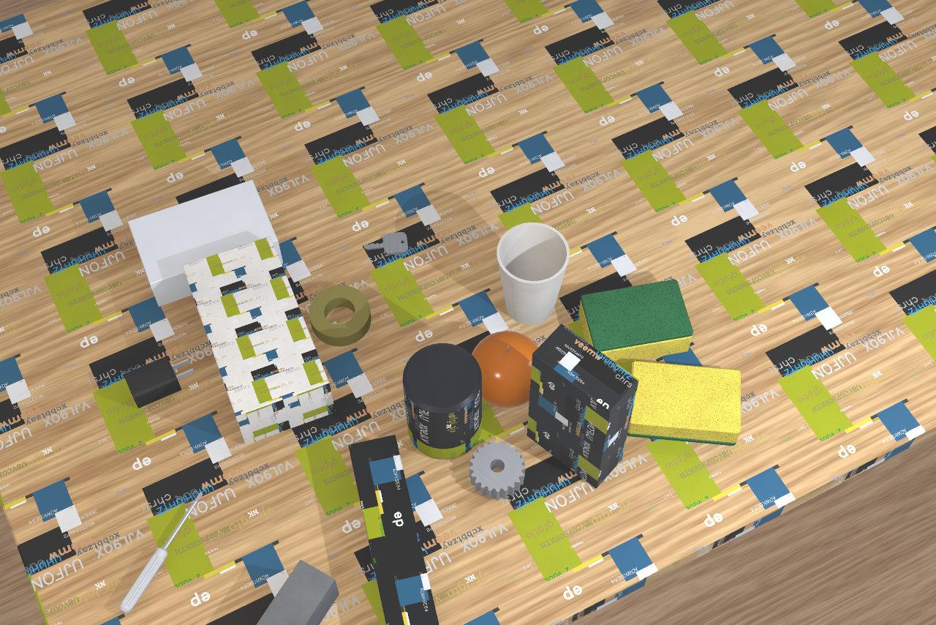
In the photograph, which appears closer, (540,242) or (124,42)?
(540,242)

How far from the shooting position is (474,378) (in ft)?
4.141

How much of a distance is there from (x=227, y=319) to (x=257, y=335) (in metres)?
0.036

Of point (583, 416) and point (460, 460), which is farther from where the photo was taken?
point (460, 460)

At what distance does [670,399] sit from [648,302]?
0.108 meters

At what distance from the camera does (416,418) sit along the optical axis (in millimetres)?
1281

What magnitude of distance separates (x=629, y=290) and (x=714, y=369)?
119mm

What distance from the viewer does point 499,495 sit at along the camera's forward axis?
1.310 metres

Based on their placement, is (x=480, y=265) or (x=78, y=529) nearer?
(x=78, y=529)

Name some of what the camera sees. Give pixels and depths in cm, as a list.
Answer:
- sponge [686,403]: 133.5 cm

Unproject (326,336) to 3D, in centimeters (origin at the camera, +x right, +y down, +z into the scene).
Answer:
(-14.5, 2.4, 139.3)

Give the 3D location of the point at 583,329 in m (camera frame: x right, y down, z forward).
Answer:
(0.119, 0.018, 1.408)

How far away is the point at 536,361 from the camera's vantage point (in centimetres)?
121.2

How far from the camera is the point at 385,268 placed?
1455mm

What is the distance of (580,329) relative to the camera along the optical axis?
55.70 inches

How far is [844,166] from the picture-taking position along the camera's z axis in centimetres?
151.9

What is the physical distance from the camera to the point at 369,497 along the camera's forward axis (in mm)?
1281

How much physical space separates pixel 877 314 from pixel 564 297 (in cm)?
32.6
